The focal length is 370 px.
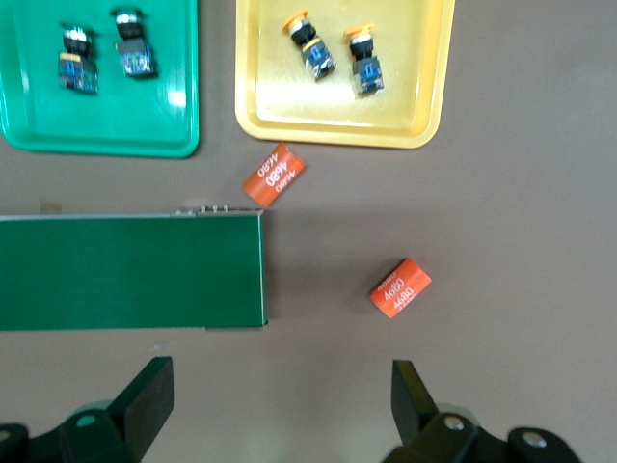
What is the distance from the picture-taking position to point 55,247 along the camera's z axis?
0.46 metres

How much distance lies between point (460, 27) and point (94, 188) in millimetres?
540

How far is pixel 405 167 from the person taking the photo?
0.52m

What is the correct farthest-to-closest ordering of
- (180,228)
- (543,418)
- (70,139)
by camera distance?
(543,418) → (70,139) → (180,228)

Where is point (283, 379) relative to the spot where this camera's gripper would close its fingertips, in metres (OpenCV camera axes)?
(-0.032, 0.174, 0.430)

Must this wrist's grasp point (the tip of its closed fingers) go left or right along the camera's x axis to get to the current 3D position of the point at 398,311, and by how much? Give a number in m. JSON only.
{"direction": "right", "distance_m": 0.136}

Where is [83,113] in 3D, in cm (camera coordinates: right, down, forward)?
(-30.5, -16.1, 49.5)

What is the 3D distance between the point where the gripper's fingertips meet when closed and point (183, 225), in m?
0.34

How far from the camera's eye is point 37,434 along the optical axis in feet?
1.98

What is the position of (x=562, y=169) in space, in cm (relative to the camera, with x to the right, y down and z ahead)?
(36.0, -9.2, 53.0)

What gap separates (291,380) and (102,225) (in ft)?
1.18

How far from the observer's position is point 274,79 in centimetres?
49.3

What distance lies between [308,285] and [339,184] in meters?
0.15

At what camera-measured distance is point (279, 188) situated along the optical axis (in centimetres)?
49.2

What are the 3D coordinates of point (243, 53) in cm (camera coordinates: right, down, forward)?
(-8.4, -22.3, 46.0)

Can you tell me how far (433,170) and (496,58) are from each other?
16.6cm

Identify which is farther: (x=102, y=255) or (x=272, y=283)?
(x=272, y=283)

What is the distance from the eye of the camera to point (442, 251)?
21.76 inches

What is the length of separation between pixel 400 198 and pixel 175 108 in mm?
332

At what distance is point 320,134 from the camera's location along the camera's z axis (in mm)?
491

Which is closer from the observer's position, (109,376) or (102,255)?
(102,255)

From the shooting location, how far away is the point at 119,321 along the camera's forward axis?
1.598ft

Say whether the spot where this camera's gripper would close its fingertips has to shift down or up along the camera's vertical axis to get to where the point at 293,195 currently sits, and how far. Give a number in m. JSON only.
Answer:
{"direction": "up", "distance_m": 0.113}

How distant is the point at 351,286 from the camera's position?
561mm

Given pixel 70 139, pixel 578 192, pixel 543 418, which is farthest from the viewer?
pixel 543 418

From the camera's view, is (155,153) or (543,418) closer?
(155,153)

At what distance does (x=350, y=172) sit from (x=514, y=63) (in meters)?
0.26
